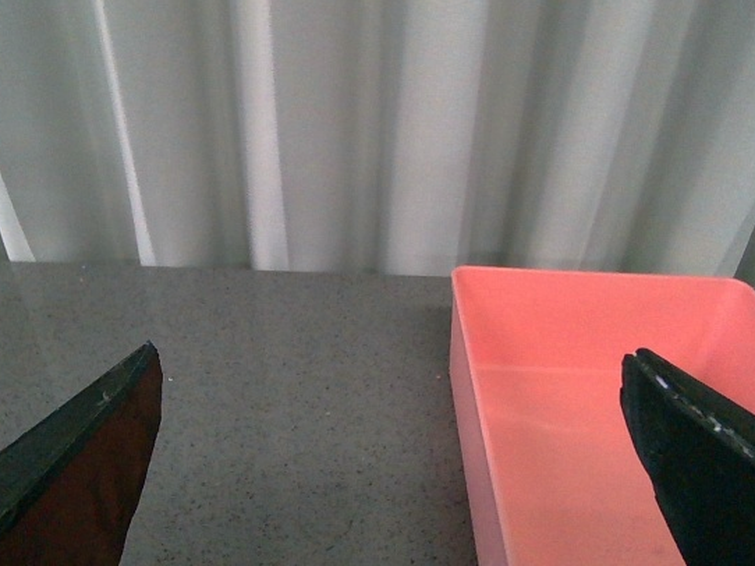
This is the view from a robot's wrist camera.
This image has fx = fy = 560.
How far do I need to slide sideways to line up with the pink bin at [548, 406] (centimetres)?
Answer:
17.2 cm right
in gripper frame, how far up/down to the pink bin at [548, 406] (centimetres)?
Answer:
29.0 cm down
